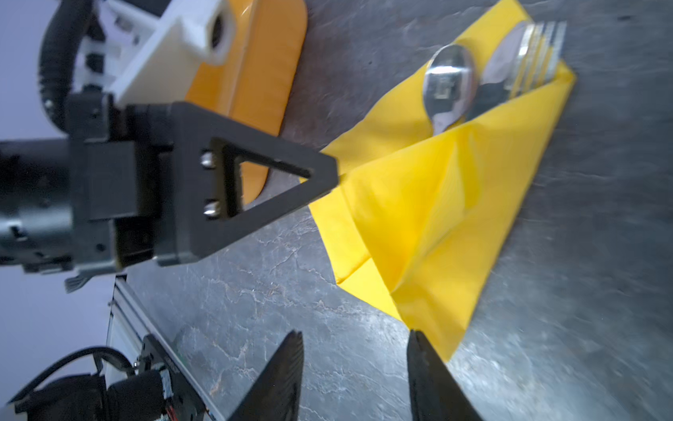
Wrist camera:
I need the actual distance from the point at (564, 66) to the orange-yellow plastic tub seen at (258, 45), not the on-screen one. Round it.
=> 0.22 meters
Give an estimate of the distance between the point at (327, 246) and the point at (49, 76). Round it.
=> 0.18 meters
Estimate how far from the lens the orange-yellow plastic tub seen at (258, 45) is. Round it.
=> 0.22 meters
Is the point at (327, 246) nearer the camera than the point at (49, 76), or is it the reverse?
=> The point at (49, 76)
Let me know the depth of the point at (564, 66). Round it.
=> 0.13 meters
